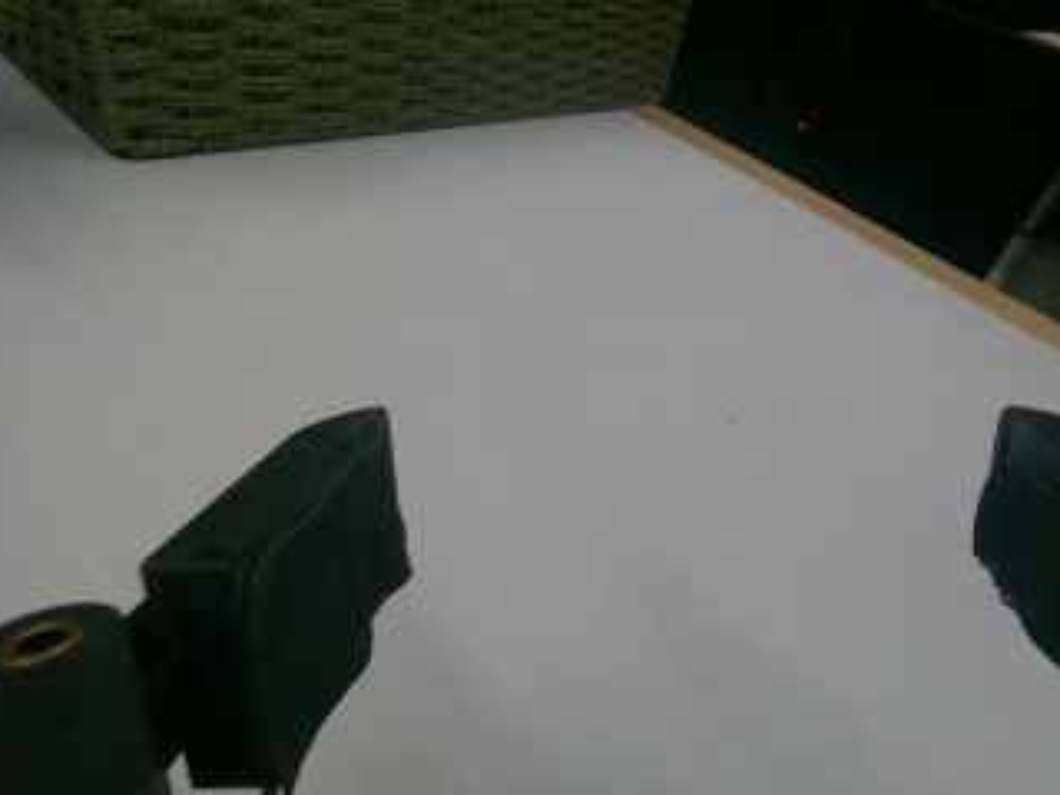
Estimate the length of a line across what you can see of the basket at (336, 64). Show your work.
Physical size ≈ 37.4 cm
Edges: (31, 79), (667, 79)
Apparent size = 667 − 31 = 636 px
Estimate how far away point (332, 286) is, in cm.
26.5
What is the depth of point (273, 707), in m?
0.064
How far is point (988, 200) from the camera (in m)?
1.532
